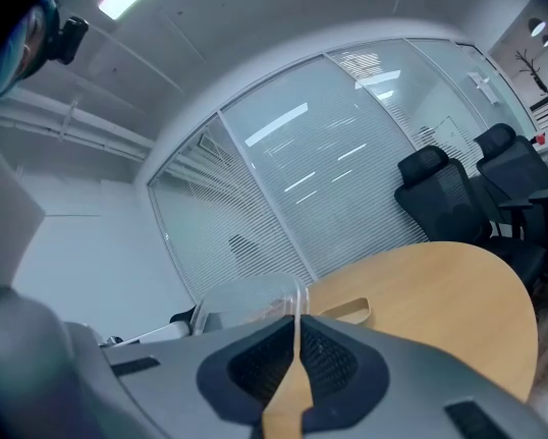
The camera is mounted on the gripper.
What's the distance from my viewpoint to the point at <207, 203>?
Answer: 125.9 centimetres
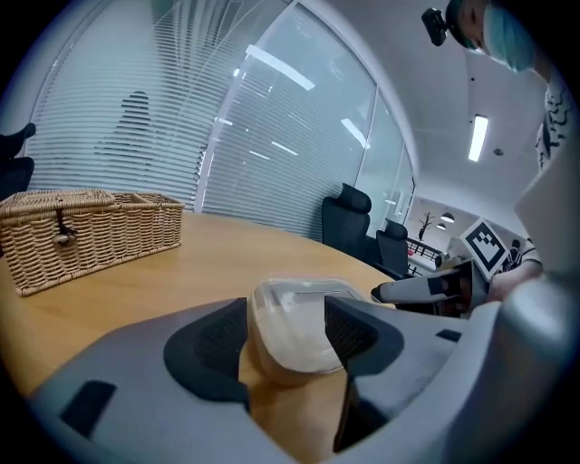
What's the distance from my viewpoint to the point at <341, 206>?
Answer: 98.1 centimetres
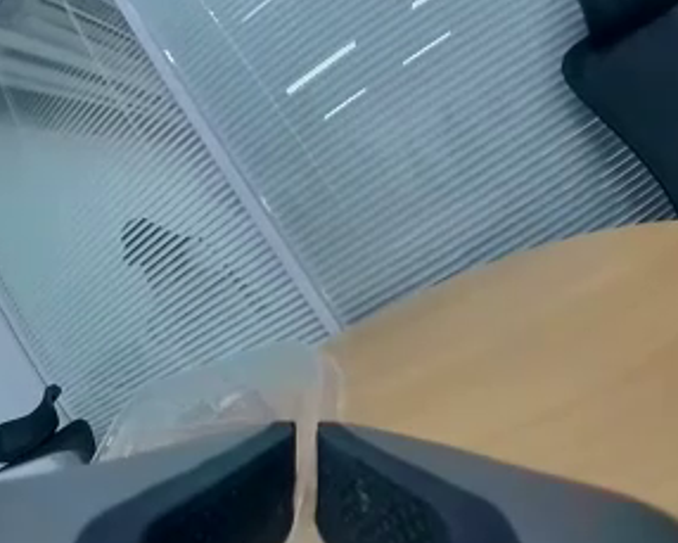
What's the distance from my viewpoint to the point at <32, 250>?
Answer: 95.9 centimetres
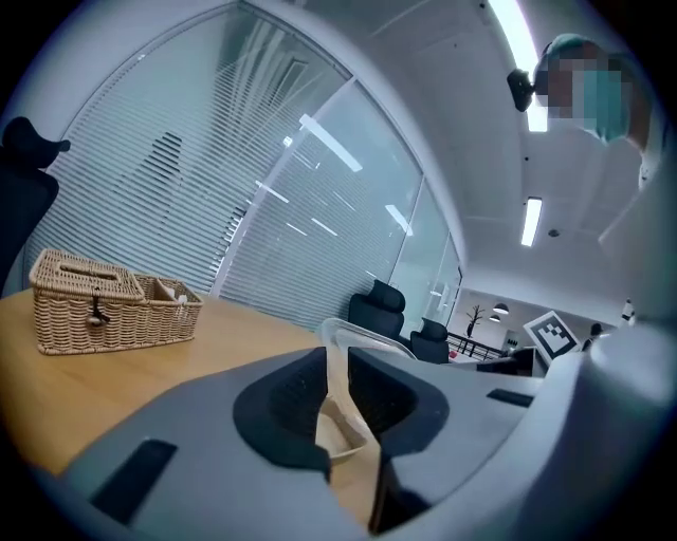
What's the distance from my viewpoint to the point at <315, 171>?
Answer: 76.2 centimetres
